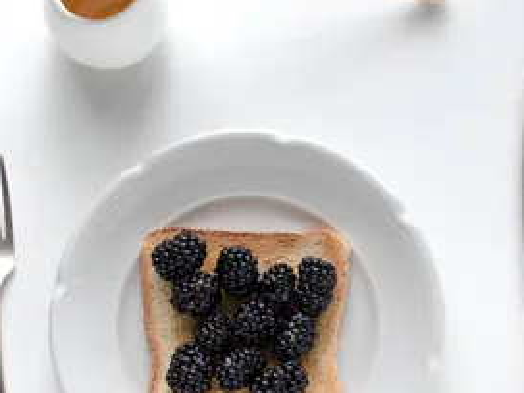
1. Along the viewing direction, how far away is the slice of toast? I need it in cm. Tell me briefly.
The depth of the slice of toast is 87.2 cm.
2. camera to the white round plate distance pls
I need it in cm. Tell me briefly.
The white round plate lies at roughly 88.0 cm from the camera.
